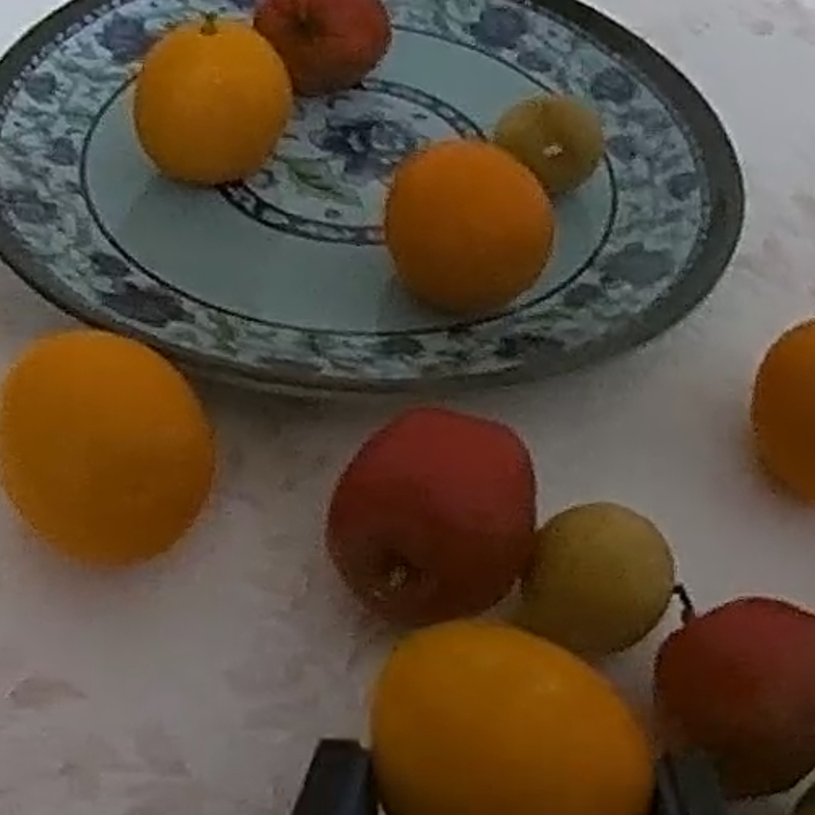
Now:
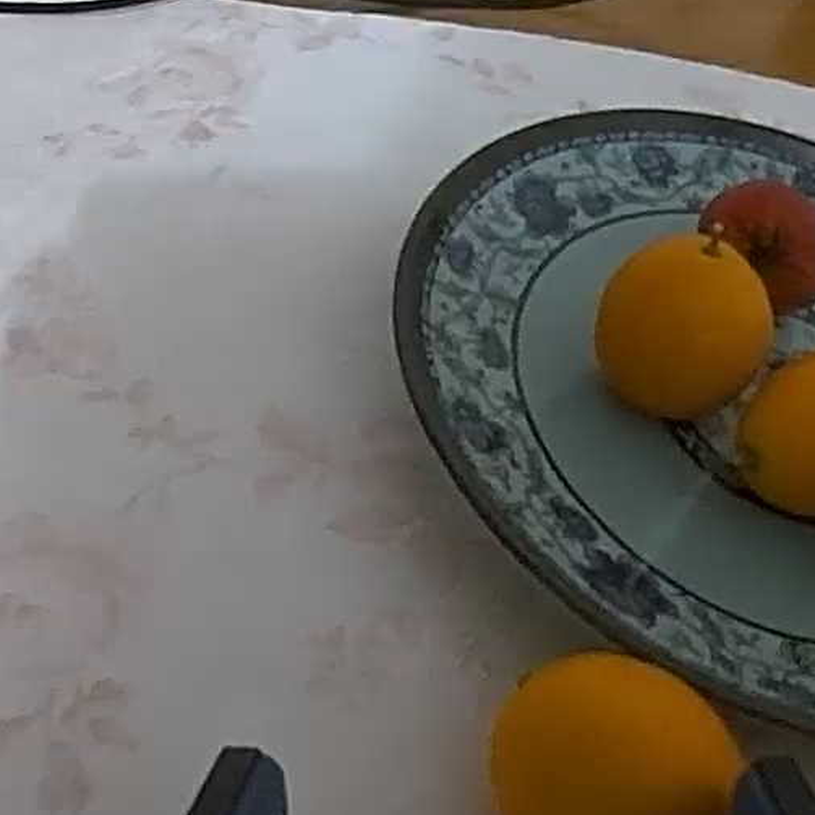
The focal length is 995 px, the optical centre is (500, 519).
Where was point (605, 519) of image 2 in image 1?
[140, 260]
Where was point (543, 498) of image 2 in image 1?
[83, 250]
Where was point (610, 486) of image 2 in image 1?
[164, 242]
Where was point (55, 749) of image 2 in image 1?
out of view
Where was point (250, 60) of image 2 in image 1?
out of view
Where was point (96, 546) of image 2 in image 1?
out of view
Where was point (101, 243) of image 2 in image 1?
out of view
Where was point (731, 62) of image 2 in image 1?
out of view
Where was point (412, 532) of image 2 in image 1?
out of view
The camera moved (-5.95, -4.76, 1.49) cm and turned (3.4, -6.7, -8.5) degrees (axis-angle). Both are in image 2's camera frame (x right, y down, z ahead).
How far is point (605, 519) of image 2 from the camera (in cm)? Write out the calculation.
In image 1: (140, 260)
Lens distortion: too large to triangulate
Estimated depth ≈ 17.6 cm
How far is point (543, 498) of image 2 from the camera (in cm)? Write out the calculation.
In image 1: (83, 250)
Lens distortion: too large to triangulate
Estimated depth ≈ 17.4 cm
